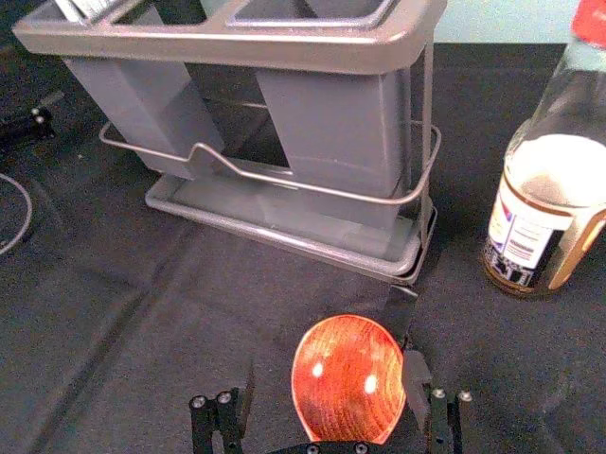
Query: Need depth of the spot at (118, 93) from the camera. Reply in plain English.
Result: The distance between the lens and the spot at (118, 93) is 0.231 m.
Query: Is the spot at (271, 131) nearer to the camera than the spot at (187, 97), or the other way round? Reply in plain English.
Result: In the comparison between the spot at (187, 97) and the spot at (271, 131), the closer to the camera is the spot at (187, 97).
Query: How far apart are the spot at (36, 67) and the spot at (271, 131) in real space, point to point? Reply in plain English.
Result: In the real scene, the spot at (36, 67) and the spot at (271, 131) are separated by 0.515 m, point to point.
